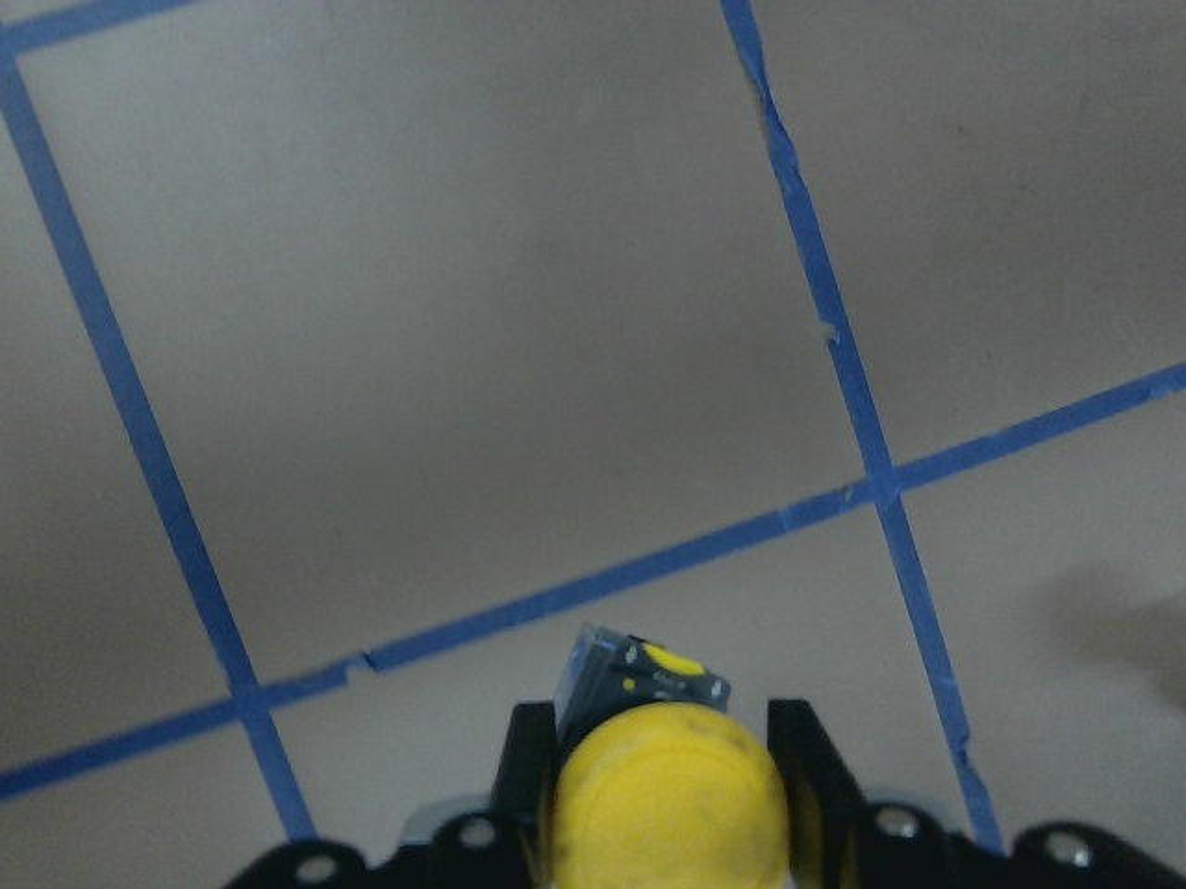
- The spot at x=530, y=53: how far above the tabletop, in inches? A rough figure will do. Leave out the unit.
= 0
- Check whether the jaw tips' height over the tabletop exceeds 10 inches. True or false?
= False.
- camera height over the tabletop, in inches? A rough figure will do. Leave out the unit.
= 12
